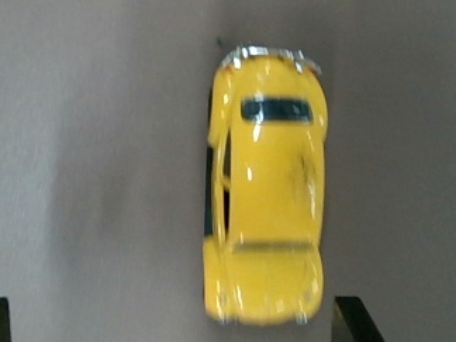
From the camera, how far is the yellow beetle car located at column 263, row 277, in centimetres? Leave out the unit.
20
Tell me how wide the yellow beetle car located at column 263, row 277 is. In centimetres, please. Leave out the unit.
4
